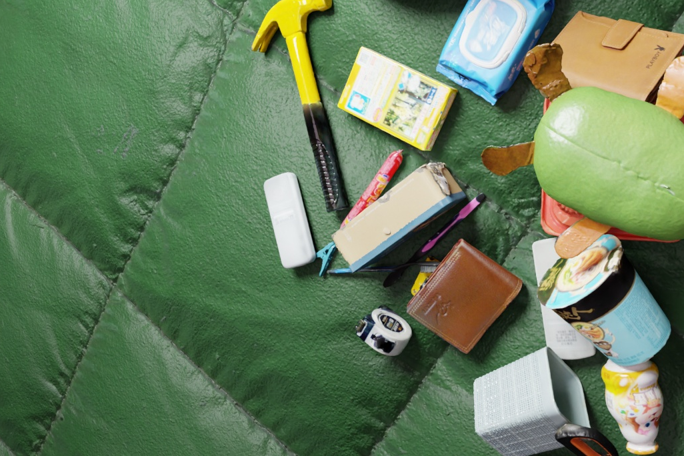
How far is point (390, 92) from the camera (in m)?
0.78
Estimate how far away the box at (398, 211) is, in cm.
79.0
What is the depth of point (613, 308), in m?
0.63
